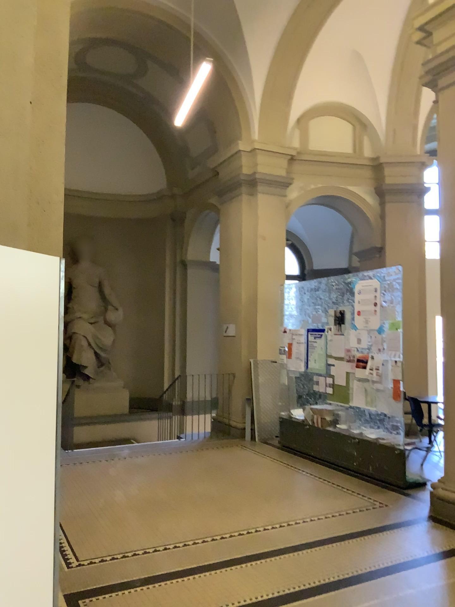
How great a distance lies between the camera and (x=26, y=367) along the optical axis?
190 centimetres

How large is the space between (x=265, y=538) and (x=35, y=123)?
3.44m

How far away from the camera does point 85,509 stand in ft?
14.9

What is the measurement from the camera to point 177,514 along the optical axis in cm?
453

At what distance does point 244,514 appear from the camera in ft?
15.0

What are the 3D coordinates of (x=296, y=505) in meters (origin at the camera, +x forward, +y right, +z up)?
(4.89, 0.67, -2.01)

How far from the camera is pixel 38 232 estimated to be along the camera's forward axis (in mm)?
2471

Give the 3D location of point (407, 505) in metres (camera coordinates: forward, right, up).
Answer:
(4.83, 1.73, -1.99)

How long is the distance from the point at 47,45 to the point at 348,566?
381 cm

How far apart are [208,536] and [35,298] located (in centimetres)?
292

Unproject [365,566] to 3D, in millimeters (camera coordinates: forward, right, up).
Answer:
(3572, 978, -1905)

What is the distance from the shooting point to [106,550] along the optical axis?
12.3 feet

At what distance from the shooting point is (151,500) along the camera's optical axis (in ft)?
16.1

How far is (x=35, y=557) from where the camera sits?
1929mm

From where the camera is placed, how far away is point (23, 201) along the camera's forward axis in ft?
7.97
